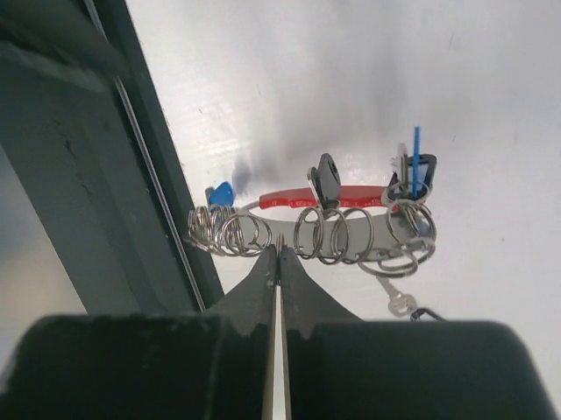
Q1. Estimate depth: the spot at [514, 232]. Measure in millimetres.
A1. 291

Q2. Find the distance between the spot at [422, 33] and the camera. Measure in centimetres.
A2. 23.9

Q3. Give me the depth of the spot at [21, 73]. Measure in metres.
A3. 0.287

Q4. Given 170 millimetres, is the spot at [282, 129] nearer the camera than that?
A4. no

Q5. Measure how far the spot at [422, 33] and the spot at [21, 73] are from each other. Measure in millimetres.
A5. 323

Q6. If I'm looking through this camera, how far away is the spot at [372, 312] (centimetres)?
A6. 34.2

